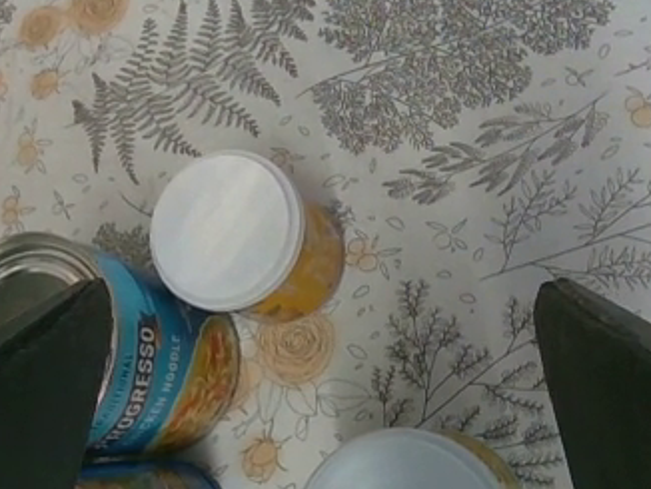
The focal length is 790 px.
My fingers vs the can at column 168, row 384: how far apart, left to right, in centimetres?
6.3 cm to the left
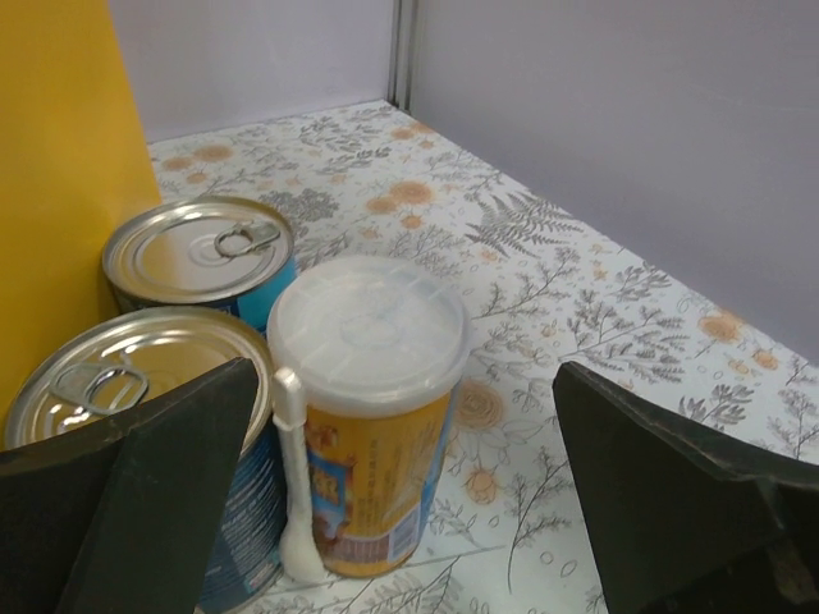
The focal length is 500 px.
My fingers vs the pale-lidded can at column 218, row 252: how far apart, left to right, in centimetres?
9.0 cm to the left
